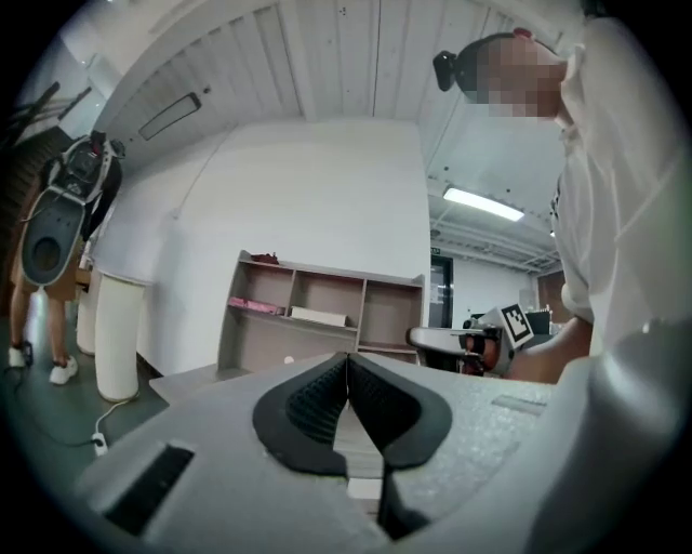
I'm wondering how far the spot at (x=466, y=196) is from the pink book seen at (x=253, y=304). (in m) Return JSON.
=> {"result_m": 2.132}
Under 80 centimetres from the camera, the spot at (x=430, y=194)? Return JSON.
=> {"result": false}
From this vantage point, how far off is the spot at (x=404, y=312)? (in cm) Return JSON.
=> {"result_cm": 75.9}
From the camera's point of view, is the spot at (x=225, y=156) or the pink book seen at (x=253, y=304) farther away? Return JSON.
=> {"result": "spot at (x=225, y=156)"}
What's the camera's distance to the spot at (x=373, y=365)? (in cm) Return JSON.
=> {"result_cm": 8.9}
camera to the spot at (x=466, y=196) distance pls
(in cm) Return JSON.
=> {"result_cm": 144.9}
